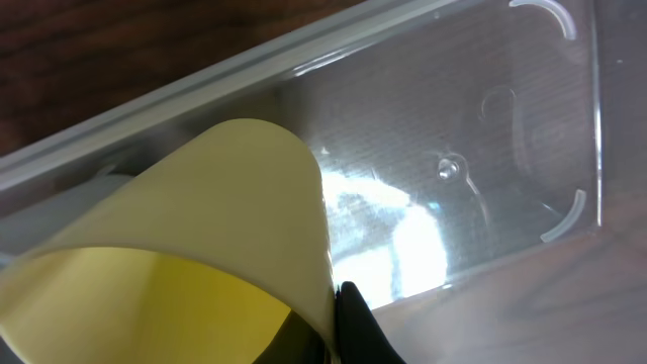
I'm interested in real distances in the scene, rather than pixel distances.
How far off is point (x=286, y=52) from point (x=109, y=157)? 0.11 m
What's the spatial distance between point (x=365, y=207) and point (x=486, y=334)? 0.15 m
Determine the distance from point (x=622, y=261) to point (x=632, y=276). 0.02 m
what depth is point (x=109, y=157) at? 0.17 m
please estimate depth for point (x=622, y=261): 0.22 m
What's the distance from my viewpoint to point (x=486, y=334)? 0.24 m
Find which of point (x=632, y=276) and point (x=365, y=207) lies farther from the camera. point (x=632, y=276)
